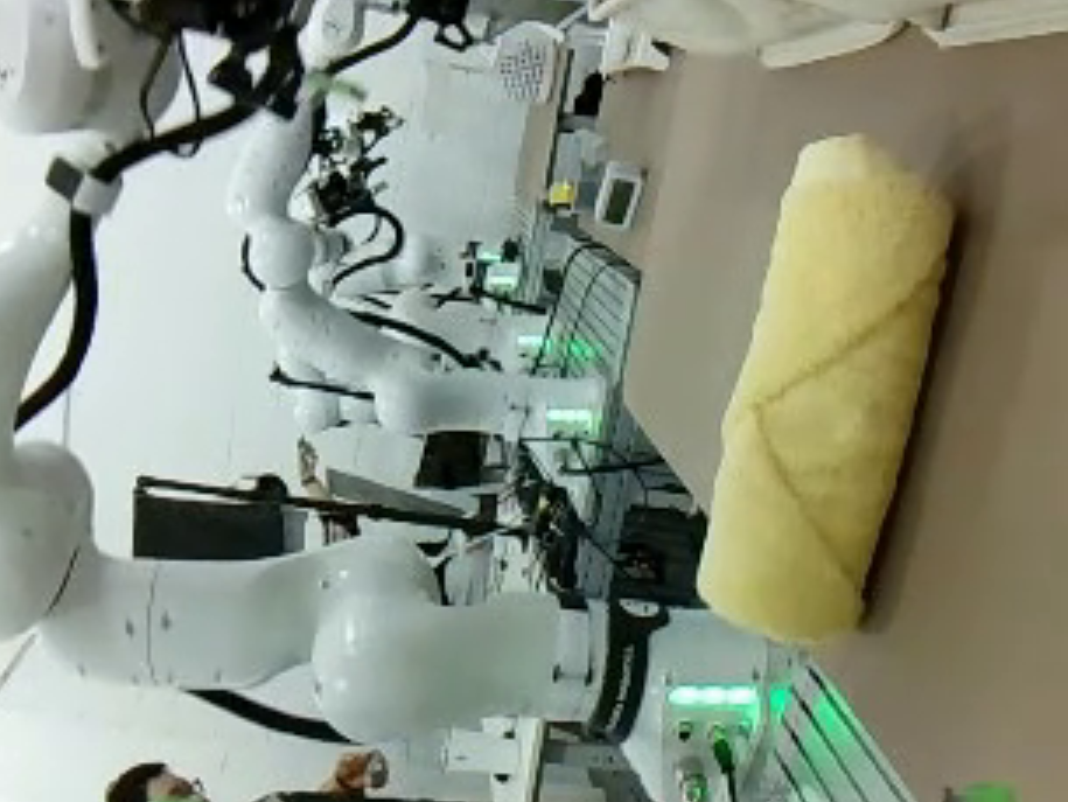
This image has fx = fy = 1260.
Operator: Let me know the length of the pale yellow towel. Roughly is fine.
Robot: 23 cm
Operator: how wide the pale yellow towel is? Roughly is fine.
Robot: 8 cm
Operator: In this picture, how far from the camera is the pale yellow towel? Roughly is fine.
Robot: 54 cm
